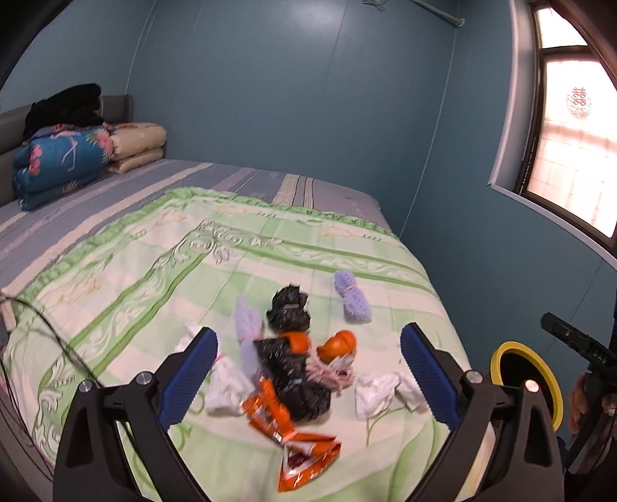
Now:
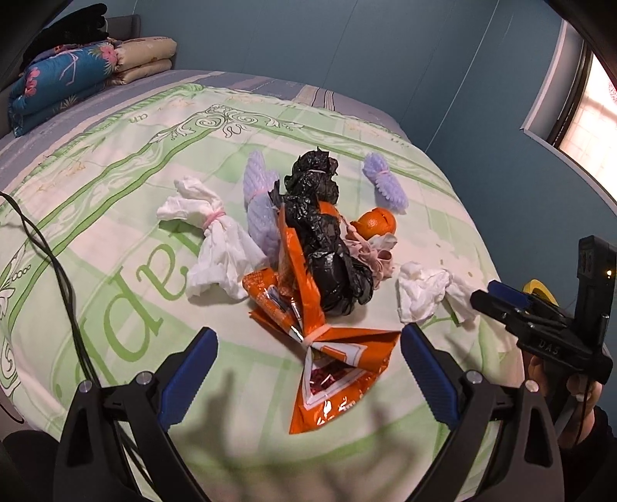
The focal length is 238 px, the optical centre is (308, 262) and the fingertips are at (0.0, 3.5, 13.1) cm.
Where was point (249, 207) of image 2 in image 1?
[241, 346]
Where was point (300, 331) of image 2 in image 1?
[279, 435]
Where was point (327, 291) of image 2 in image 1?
[296, 410]
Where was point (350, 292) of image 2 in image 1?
[310, 410]
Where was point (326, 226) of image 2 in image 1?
[294, 364]
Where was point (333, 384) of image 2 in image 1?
[302, 464]
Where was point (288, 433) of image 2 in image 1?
[277, 491]
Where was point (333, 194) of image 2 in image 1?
[305, 322]
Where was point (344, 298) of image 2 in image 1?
[309, 411]
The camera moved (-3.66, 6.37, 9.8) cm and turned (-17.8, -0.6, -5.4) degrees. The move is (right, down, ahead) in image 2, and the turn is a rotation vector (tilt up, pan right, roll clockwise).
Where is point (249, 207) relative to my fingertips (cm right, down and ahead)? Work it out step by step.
In image 1: (241, 346)
Lens distortion: too large to triangulate
Depth by eye ≈ 21.9 cm
Right of the camera ≈ -5.7 cm
Down from the camera ≈ -5.3 cm
From the fingertips = (right, down, depth) - fingertips = (-5.7, -5.3, 21.9) - (0.0, 3.5, 13.1) = (-5.7, -8.8, 8.8) cm
Is that point where the fingertips would close? no
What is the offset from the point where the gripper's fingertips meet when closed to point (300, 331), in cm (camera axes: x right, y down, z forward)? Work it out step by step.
In image 1: (279, 435)
Lens distortion: too large to triangulate
Depth by eye ≈ 14.7 cm
Right of the camera = (x - centre x) × depth / focal length = (300 - 308) × 14.7 / 238 = -0.5 cm
Down from the camera = (y - centre y) × depth / focal length = (331 - 262) × 14.7 / 238 = 4.3 cm
From the fingertips = (right, down, depth) - fingertips = (-0.5, 4.3, 14.7) - (0.0, 3.5, 13.1) = (-0.5, 0.8, 1.6) cm
Is that point where the fingertips would close? maybe
